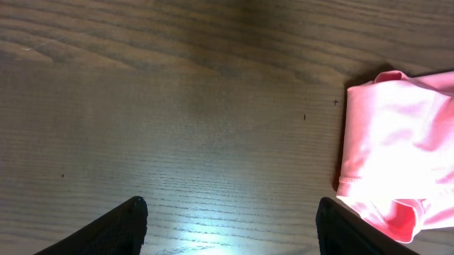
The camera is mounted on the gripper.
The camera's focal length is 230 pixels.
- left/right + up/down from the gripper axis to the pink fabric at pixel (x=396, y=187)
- right 17.4 centimeters / down 8.7 centimeters
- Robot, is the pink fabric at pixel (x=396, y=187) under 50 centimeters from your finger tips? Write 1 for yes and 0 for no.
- 1
